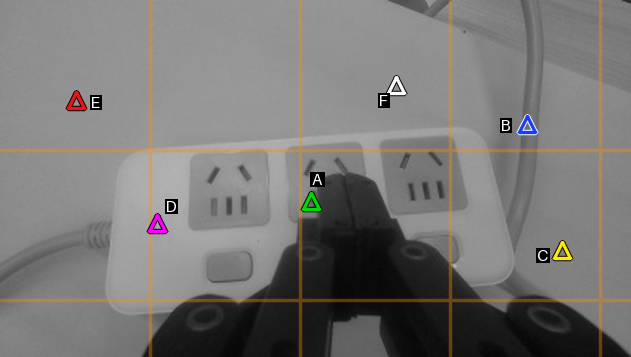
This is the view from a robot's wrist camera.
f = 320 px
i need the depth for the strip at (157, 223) About 13.4 centimeters.
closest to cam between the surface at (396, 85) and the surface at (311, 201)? The surface at (311, 201).
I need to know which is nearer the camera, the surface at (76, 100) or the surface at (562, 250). The surface at (562, 250).
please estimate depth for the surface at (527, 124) About 15.7 centimeters.
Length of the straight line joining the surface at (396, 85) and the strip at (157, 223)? About 14.6 centimeters.
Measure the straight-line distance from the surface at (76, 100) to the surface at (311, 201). About 15.6 centimeters.
